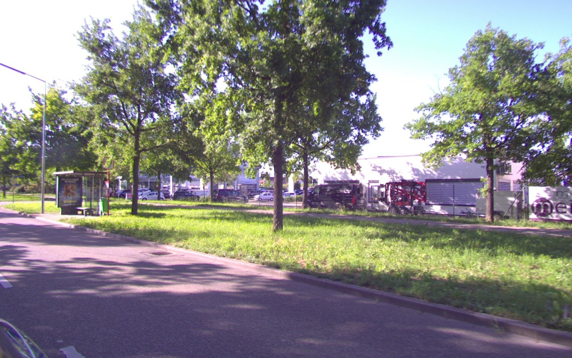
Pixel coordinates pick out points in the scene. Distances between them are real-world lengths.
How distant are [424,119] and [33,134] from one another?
27.6 meters

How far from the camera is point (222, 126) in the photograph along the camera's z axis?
1204 centimetres

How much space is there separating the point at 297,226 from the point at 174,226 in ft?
16.1

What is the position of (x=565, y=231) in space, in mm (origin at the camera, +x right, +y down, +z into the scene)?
(9333, 1696, 10941)

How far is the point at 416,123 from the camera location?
54.2 feet

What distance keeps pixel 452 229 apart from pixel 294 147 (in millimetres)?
6220

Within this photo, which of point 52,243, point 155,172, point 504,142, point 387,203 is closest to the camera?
point 52,243

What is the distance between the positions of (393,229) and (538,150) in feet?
30.7

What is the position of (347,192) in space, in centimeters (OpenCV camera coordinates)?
(489, 103, 2641)

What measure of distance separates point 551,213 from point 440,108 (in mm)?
7440

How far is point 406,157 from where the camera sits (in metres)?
26.7

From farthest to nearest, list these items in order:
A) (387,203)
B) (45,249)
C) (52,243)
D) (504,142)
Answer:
(387,203) > (504,142) > (52,243) > (45,249)

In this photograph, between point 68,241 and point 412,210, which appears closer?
point 68,241

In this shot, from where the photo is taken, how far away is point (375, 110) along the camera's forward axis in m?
23.3

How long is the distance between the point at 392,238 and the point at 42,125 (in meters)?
28.7

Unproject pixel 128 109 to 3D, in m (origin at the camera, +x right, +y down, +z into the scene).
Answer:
(-8.33, -3.60, 17.97)

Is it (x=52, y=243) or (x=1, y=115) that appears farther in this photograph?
(x=1, y=115)

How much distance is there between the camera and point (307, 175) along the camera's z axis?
65.8 meters

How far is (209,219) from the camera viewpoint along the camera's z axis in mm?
15734

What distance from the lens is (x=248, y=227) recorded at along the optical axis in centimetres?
1127

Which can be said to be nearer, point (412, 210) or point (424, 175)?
point (412, 210)

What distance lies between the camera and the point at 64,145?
2722cm

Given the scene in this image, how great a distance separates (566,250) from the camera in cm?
745
